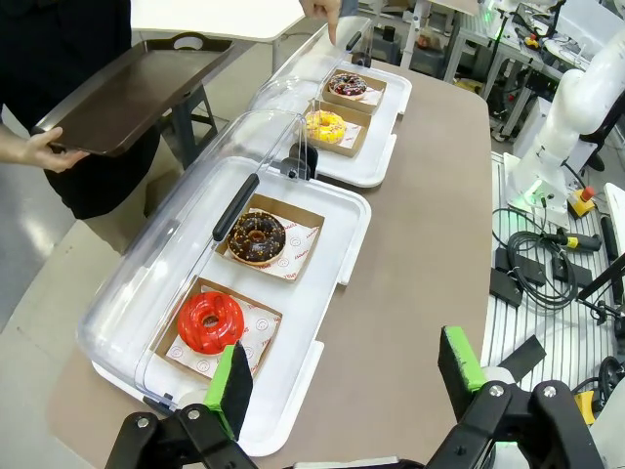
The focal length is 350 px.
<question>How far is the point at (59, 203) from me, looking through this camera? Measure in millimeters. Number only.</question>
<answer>1627</answer>
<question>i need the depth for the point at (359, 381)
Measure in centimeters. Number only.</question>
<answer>46.8</answer>
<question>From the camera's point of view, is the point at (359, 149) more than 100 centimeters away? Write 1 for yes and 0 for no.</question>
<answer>0</answer>
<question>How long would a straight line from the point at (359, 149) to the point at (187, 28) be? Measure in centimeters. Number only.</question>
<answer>89.9</answer>
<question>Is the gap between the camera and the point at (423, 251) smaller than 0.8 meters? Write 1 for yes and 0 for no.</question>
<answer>1</answer>
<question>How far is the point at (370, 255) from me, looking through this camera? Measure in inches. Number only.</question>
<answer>23.1</answer>
